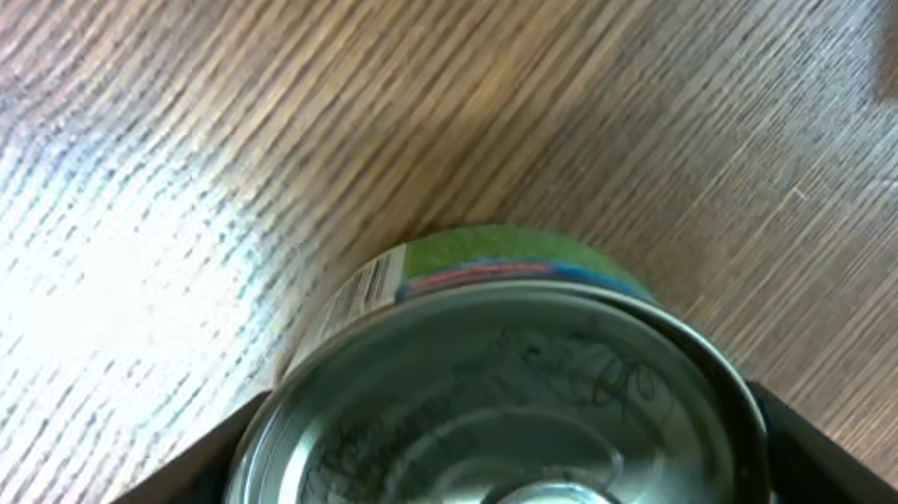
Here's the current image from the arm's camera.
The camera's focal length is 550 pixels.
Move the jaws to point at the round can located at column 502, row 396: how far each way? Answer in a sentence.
The sideways and vertical offset from the gripper's axis to the round can located at column 502, row 396 is 0.1 centimeters to the left and 1.9 centimeters up.
